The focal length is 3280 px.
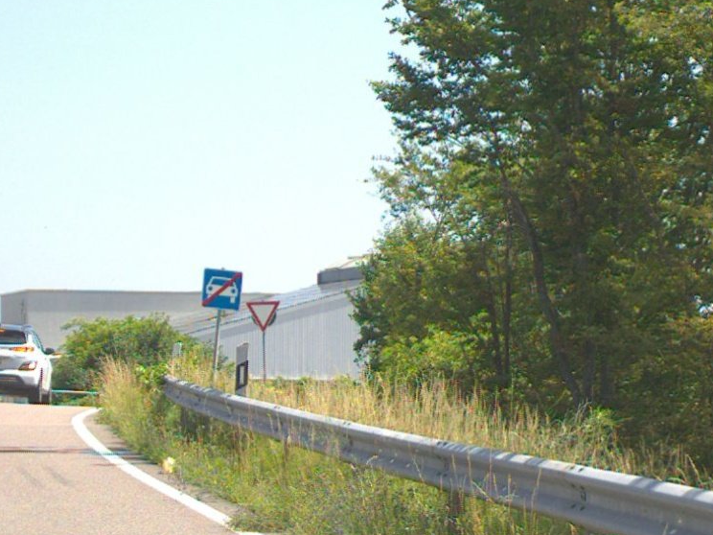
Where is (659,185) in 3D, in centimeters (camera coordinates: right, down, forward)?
(328, -88, 3564)

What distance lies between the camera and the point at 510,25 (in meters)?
37.2

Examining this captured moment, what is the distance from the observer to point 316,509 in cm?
2350

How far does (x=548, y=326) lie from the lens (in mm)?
43258

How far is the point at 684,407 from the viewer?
110ft

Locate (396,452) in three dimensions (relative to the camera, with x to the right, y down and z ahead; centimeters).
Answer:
(29, 133, 2383)

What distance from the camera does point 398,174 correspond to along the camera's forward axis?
185 feet

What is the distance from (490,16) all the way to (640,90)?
7.23ft

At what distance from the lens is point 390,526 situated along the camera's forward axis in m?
20.7

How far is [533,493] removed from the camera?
18732 mm

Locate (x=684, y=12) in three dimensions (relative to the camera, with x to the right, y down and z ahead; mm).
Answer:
(3341, -2577, 33680)

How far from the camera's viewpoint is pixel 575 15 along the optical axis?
3604cm

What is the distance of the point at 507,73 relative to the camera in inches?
1676

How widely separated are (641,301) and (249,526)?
1198cm

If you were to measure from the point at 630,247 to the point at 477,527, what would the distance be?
14.7m
